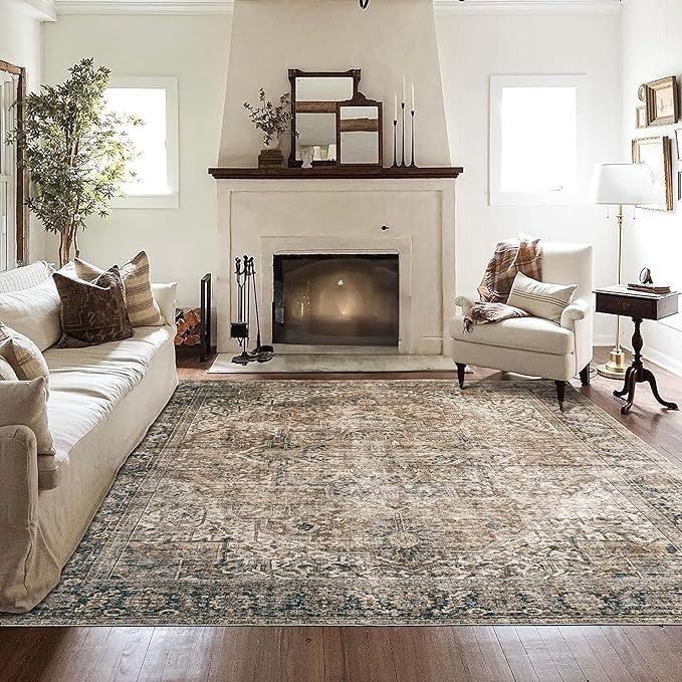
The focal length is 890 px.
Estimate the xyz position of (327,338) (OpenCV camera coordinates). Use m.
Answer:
(-0.11, -0.02, 7.18)

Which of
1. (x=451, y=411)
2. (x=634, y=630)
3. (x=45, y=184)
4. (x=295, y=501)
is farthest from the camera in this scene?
(x=45, y=184)

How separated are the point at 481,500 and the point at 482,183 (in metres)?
4.19

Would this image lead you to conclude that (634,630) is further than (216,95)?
No

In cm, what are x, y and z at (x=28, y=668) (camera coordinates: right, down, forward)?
(-83, 87, 237)

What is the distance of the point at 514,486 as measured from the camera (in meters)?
3.82

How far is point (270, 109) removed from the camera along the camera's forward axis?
6883mm

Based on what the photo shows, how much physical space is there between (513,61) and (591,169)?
108 cm

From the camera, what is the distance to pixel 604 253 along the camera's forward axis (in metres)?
7.41

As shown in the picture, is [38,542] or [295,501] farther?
[295,501]

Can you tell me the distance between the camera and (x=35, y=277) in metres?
4.97

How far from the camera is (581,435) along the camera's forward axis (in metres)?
4.66

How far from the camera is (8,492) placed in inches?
106

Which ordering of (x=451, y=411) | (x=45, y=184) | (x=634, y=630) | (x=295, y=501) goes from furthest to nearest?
(x=45, y=184)
(x=451, y=411)
(x=295, y=501)
(x=634, y=630)

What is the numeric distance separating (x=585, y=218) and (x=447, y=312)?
147cm

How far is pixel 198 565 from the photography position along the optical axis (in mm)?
2979

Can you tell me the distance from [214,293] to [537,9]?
3.47 m

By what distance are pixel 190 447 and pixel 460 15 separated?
4537 mm

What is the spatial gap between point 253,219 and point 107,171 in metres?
1.16

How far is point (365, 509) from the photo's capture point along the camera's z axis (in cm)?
354

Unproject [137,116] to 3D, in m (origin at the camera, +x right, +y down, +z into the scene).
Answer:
(-1.61, -1.78, 7.02)

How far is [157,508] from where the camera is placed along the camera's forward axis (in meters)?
3.54

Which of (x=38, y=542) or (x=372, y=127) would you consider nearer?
(x=38, y=542)
